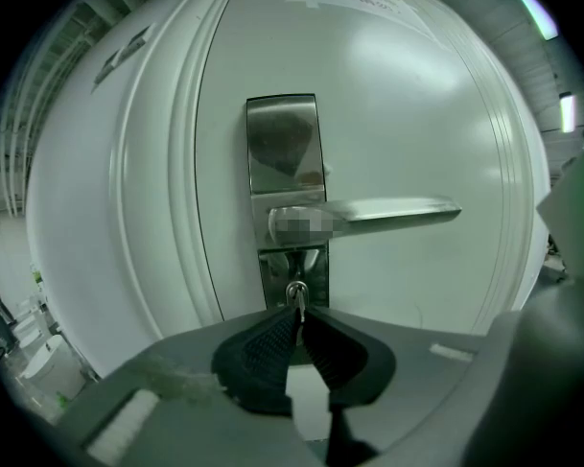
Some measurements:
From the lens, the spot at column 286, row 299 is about 13 cm away.
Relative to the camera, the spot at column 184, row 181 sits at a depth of 12 cm.
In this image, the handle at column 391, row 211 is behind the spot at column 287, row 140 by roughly 2 cm.
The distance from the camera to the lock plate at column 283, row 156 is 11 cm.
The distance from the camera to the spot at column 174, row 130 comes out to 10 cm.
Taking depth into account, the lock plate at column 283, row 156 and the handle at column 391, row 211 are 12 cm apart.
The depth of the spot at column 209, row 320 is 14 cm.
